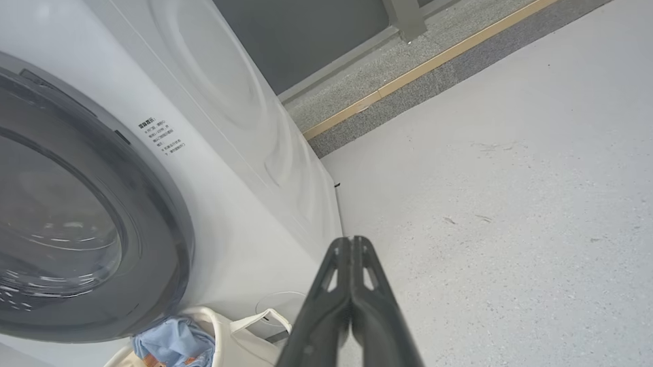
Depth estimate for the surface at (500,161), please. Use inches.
29.1 in
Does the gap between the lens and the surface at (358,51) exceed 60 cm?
yes
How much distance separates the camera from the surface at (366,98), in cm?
108.3 cm
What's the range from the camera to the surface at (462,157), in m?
0.817 m
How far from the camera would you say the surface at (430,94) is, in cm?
108.5 cm
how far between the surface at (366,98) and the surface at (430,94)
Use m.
0.211 m
